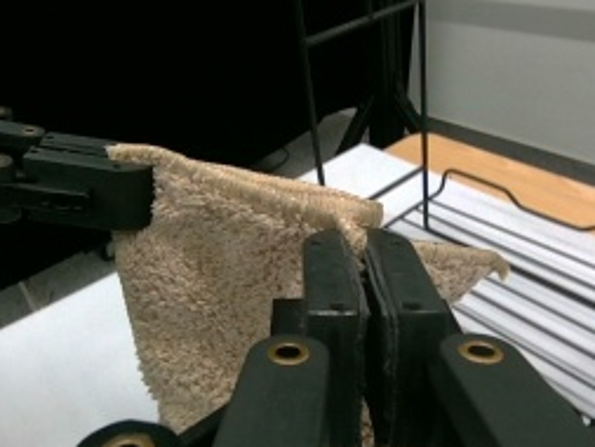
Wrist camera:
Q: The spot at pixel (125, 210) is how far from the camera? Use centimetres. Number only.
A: 17.1
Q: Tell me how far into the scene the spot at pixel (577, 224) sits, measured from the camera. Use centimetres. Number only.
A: 44.3
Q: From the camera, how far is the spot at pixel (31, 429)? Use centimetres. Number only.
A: 33.5
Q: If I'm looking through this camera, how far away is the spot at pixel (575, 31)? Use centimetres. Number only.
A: 131.6
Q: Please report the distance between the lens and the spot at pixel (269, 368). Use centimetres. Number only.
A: 6.5
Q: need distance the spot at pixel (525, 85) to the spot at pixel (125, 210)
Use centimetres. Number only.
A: 156.2
